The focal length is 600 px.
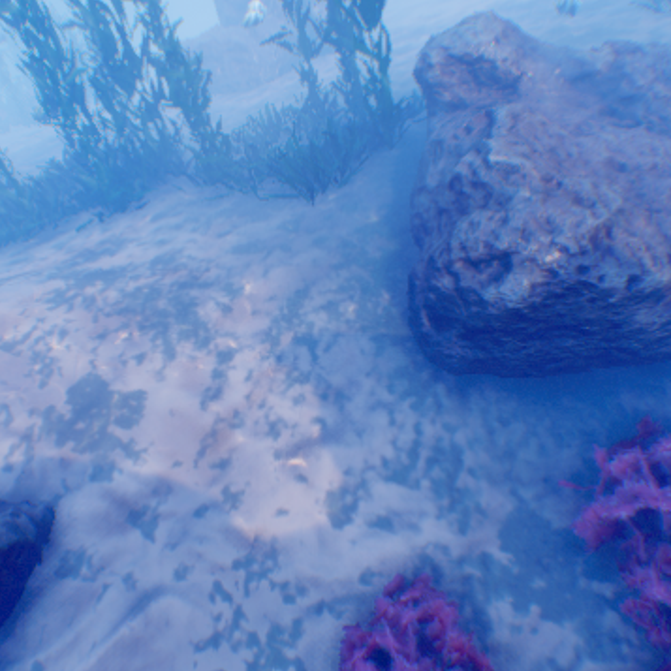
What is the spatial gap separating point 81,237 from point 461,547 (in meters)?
9.73

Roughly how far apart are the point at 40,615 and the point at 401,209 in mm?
7566

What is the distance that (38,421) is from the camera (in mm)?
7463

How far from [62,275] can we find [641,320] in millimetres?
8435

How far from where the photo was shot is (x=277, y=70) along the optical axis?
68.2 feet

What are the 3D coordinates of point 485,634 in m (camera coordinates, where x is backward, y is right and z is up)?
(-5.98, 1.44, -2.93)

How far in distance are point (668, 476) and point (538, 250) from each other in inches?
103

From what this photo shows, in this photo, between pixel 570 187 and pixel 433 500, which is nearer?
pixel 433 500

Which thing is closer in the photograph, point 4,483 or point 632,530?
point 632,530

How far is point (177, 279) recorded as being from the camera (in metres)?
9.21

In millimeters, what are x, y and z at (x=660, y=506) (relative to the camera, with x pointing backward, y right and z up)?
(-5954, 3004, -1615)

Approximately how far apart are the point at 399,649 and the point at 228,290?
211 inches

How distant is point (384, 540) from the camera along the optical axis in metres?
6.55

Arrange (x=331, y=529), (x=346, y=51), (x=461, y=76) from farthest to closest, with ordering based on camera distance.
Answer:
(x=346, y=51)
(x=461, y=76)
(x=331, y=529)

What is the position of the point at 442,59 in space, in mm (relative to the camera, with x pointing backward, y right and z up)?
(-9922, 1634, 4355)

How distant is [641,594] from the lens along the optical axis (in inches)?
228

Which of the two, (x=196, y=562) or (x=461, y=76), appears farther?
(x=461, y=76)

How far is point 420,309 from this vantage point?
800cm

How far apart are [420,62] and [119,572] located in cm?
890

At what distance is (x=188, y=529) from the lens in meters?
6.49

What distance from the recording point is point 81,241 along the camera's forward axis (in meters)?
12.0

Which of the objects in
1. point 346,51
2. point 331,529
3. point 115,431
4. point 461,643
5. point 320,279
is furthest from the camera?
point 346,51

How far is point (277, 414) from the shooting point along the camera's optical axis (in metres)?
7.39
